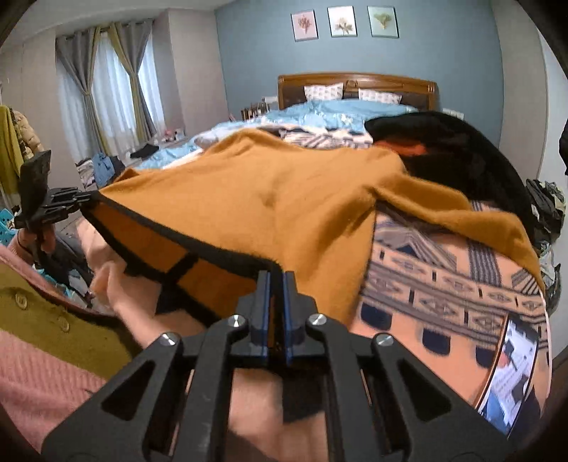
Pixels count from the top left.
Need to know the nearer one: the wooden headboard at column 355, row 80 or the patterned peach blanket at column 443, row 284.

The patterned peach blanket.

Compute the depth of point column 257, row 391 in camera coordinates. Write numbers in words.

Fourteen centimetres.

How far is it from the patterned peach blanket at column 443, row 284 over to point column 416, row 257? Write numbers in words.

Five centimetres.

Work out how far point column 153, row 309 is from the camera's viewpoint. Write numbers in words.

Twenty centimetres.

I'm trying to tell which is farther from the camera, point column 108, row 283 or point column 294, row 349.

Point column 108, row 283.

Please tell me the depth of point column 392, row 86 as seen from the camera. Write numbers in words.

One hundred sixty-seven centimetres.

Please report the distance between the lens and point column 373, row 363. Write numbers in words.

Six centimetres.

